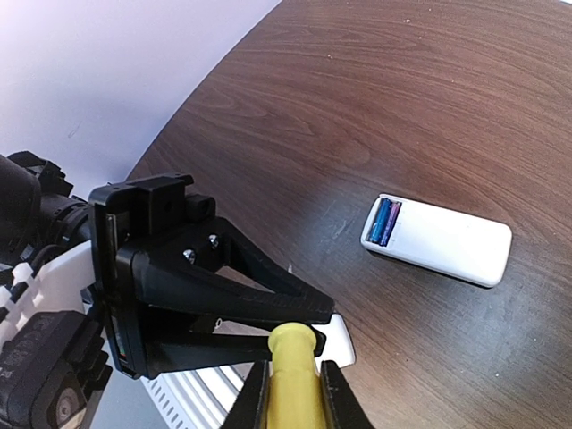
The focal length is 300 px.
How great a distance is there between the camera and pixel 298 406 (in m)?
0.065

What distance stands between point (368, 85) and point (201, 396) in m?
0.431

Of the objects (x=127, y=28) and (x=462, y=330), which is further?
(x=127, y=28)

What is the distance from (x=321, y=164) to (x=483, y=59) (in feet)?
0.843

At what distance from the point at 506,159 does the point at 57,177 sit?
397mm

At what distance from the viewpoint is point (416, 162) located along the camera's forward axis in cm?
29.1

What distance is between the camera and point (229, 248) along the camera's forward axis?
0.491ft

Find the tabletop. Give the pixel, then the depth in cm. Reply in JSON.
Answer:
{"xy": [429, 88], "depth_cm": 31.9}

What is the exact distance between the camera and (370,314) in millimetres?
253

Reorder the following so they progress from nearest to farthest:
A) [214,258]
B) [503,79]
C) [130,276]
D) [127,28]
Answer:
1. [130,276]
2. [214,258]
3. [503,79]
4. [127,28]

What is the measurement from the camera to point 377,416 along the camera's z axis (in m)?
0.209

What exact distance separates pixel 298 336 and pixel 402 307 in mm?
168

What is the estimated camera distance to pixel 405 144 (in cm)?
30.5

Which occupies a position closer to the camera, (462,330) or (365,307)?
(462,330)

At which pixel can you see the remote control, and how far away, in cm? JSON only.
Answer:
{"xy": [451, 246], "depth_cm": 22.7}

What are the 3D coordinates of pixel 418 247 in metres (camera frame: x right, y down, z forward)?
(0.109, 0.029, 0.241)

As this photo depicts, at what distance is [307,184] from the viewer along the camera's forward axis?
1.129 ft

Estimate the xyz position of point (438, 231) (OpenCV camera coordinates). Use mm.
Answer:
(126, 16, 237)

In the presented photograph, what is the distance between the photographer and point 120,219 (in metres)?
0.113
